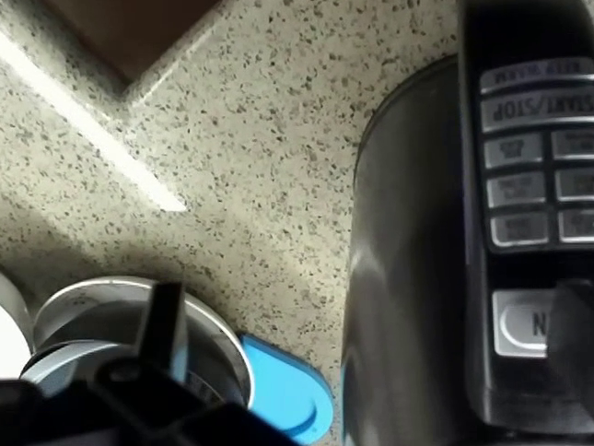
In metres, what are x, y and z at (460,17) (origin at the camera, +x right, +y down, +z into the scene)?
(0.052, -0.066, 0.225)

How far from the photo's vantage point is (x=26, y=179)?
0.461m

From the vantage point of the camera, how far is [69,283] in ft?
1.680

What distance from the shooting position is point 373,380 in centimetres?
24.5

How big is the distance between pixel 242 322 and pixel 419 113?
0.767 feet

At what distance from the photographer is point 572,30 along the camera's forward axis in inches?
7.61

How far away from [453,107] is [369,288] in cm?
9.9

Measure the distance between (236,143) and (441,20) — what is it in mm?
138

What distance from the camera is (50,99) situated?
422 mm

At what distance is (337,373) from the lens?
52.2 centimetres

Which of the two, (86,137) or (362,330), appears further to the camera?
(86,137)

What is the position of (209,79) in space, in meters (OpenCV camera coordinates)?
(-0.052, -0.084, 0.398)

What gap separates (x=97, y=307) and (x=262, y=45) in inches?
8.89

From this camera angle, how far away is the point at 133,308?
474mm

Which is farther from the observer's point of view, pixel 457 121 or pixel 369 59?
pixel 369 59

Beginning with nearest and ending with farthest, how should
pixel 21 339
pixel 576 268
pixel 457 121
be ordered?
1. pixel 576 268
2. pixel 457 121
3. pixel 21 339

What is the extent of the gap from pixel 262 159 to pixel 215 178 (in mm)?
36

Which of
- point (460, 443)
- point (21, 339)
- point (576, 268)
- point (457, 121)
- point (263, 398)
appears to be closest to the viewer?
point (576, 268)

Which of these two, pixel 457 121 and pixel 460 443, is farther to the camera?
pixel 457 121

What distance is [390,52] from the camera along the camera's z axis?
1.226 ft

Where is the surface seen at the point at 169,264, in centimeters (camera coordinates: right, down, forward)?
(-9.3, 3.1, 48.6)

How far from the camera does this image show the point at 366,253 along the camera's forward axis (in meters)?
0.310

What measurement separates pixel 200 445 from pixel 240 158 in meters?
0.345
